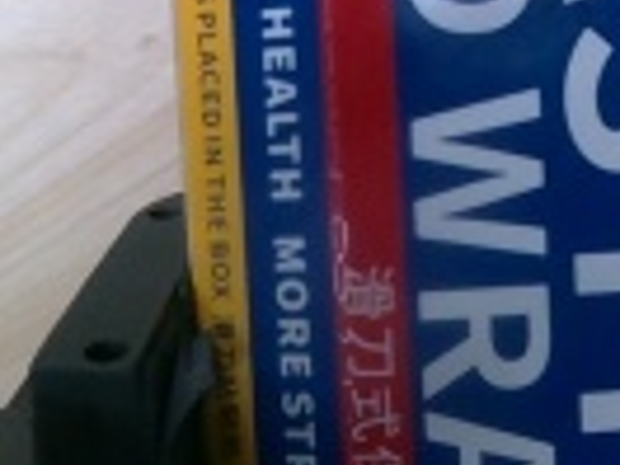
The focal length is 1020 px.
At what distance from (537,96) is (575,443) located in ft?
0.09

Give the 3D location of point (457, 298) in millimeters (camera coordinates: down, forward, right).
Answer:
(5, 81, 12)

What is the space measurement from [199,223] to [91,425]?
0.061ft

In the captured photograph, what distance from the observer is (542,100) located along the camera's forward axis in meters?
0.08

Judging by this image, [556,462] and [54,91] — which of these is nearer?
[556,462]

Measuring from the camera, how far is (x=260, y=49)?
81 mm

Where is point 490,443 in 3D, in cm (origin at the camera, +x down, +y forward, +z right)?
(1.7, 8.2, 1.5)

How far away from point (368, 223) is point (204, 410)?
2.0cm

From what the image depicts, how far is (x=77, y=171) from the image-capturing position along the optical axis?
0.703 feet

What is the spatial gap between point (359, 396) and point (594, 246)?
0.88 inches

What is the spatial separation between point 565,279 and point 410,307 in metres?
0.01

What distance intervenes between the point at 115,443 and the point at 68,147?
0.15m

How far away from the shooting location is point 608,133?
0.08 meters

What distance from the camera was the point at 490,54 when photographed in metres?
0.08

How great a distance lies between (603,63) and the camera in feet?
0.26

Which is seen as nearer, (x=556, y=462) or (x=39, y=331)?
(x=556, y=462)

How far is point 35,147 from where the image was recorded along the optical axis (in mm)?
213

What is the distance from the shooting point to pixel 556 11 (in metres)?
0.08

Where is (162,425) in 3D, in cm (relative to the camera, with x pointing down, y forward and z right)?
(1.4, 7.6, -1.1)

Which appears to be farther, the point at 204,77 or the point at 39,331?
the point at 39,331

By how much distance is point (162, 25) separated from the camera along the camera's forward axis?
20.9 centimetres
